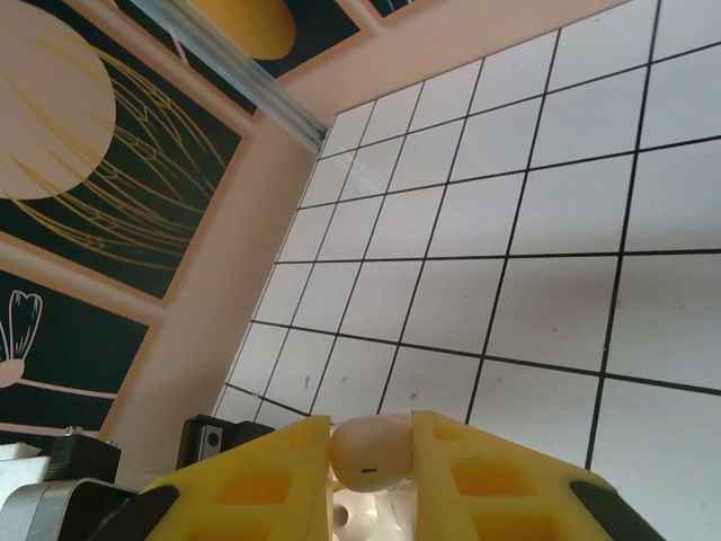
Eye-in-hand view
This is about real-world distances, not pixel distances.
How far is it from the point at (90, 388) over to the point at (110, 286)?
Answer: 0.142 m
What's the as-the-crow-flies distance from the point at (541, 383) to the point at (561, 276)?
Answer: 0.094 m
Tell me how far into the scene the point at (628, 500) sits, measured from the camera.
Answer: 0.283 m
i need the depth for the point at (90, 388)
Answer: 0.609 m
